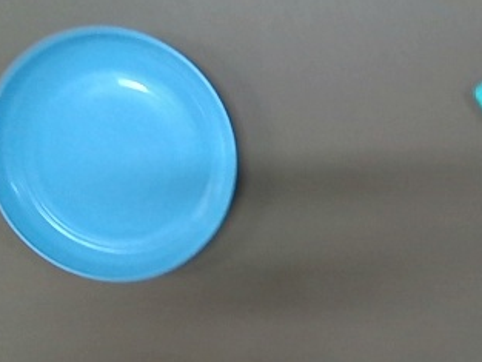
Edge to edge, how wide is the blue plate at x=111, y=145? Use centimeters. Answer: Best guess: 19.9 cm.
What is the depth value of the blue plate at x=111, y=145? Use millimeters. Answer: Estimated at 475 mm.
